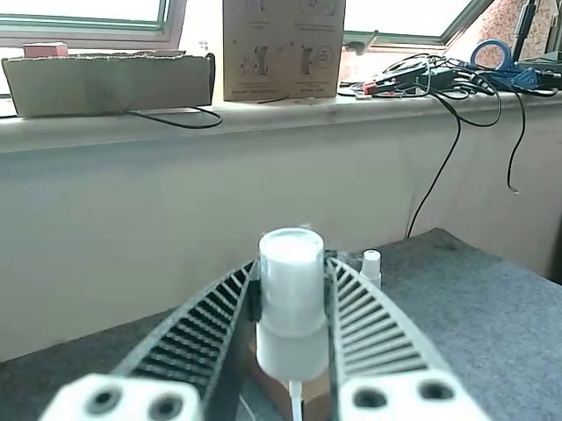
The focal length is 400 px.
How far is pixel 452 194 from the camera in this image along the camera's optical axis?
2.602ft

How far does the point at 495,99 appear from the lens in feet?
2.298

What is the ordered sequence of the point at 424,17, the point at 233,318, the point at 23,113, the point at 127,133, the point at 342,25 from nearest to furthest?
the point at 233,318
the point at 23,113
the point at 127,133
the point at 342,25
the point at 424,17

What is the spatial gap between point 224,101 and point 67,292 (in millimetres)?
304

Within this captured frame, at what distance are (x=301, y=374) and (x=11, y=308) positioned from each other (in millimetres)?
435

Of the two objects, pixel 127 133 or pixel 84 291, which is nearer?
pixel 127 133

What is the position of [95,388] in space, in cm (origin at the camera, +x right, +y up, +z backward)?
(-3.6, -3.5, -7.8)

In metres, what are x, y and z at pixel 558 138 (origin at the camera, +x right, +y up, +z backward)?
(0.658, 0.170, -0.937)

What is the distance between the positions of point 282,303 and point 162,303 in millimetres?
449

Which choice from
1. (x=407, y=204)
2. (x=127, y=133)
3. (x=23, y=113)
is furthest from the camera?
(x=407, y=204)

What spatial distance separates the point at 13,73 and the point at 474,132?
74.1 cm

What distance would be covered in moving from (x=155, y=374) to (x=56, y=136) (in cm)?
37.0

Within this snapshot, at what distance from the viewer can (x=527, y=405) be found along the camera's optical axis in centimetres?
39.6

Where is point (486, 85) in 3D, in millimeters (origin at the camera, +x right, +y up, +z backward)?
(361, 218, -697)

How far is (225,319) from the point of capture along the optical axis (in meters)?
0.108

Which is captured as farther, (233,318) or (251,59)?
(251,59)

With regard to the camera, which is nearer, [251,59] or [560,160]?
[251,59]

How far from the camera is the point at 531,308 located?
55.0 cm

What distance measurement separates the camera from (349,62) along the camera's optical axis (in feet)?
3.666

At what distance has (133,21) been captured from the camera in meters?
0.773

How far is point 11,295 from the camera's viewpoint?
17.27 inches

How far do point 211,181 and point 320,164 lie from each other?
0.177 m

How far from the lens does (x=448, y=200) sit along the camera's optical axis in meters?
0.793
